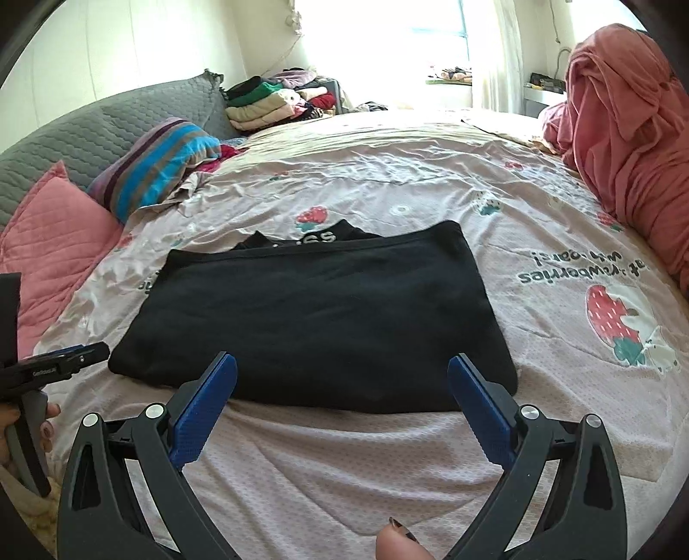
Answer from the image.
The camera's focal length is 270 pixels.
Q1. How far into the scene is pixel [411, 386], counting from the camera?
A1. 18.0 centimetres

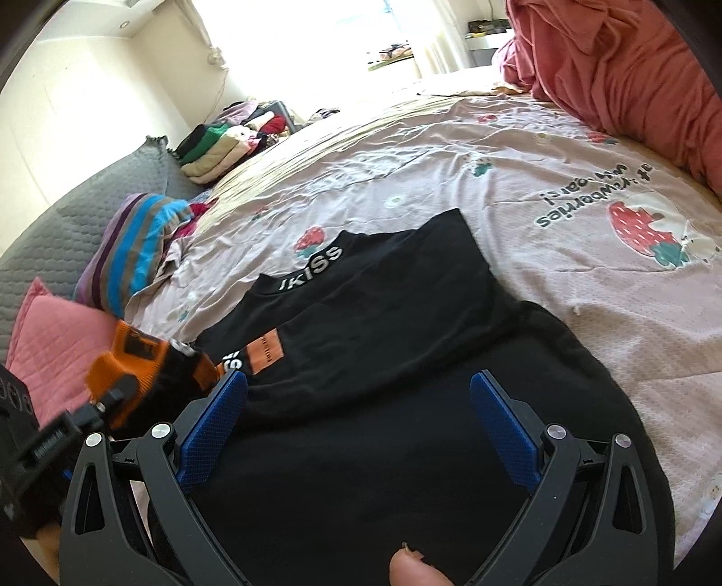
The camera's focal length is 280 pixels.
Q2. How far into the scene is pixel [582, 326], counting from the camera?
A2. 15.1 centimetres

